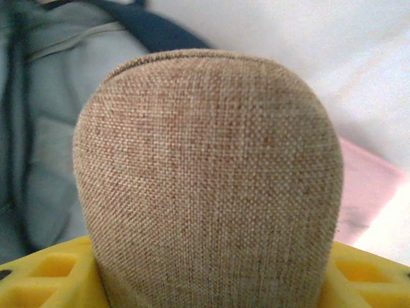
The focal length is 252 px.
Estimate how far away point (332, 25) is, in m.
0.205
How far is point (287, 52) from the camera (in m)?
0.225
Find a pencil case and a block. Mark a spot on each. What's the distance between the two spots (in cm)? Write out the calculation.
Pencil case: at (208, 173), depth ≈ 5.6 cm
Block: at (211, 186), depth ≈ 5.6 cm
Offset across the image ≈ 0.3 cm
Depth offset = 5.6 - 5.6 = 0.0 cm
Distance = √(offset across the image² + depth offset²) = √(0.3² + 0.0²) = 0.3 cm
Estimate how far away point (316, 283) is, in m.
0.064
